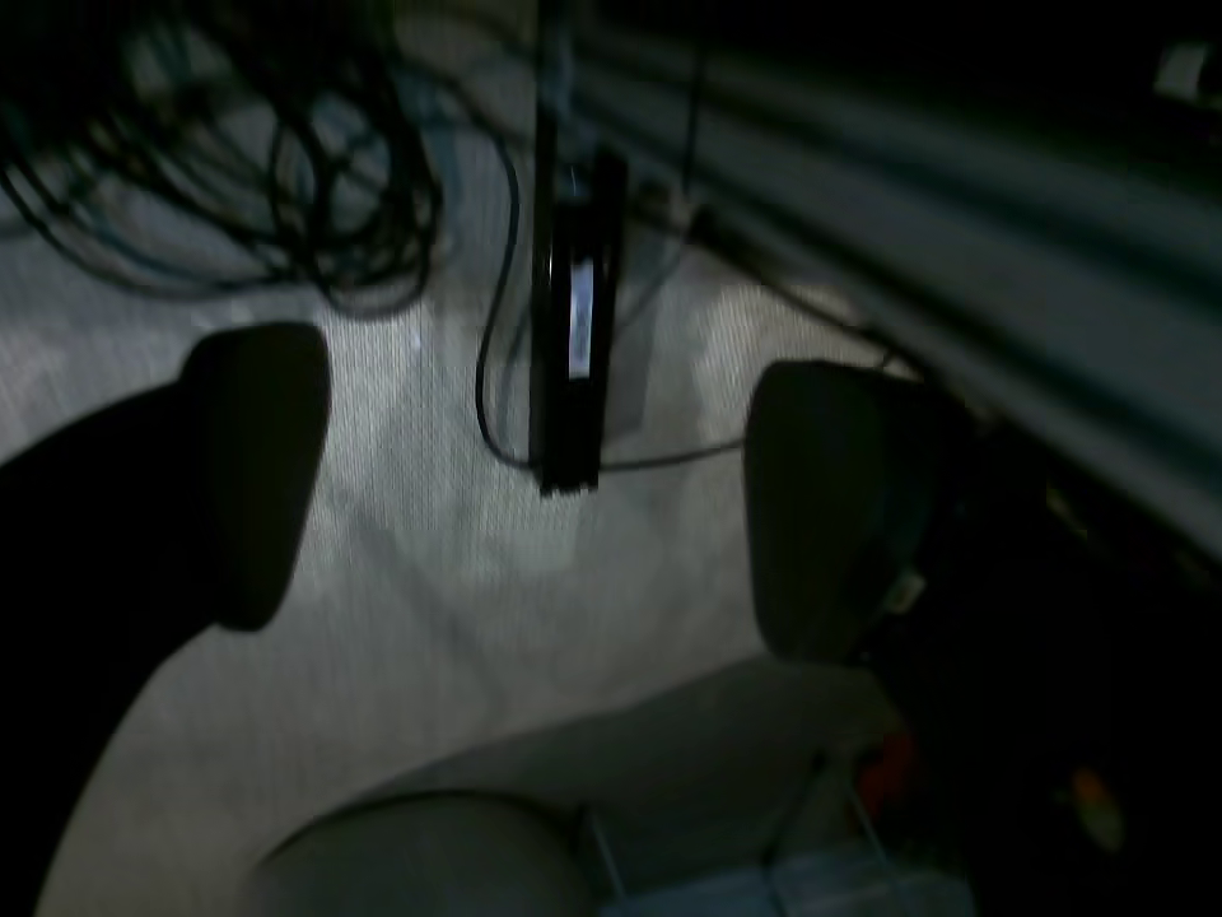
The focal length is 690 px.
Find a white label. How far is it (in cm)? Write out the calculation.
Location: (583, 271)
Endpoints: (579, 377), (582, 264)
Size in pixels = sqrt((582 - 579)^2 + (377 - 264)^2) = 113 px
Actual size: about 10.8 cm
Depth = focal length * actual size / size in pixels = 690 * 10.8 / 113 = 65.9 cm
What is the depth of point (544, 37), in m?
0.548
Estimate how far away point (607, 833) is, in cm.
143.5
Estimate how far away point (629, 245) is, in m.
0.699
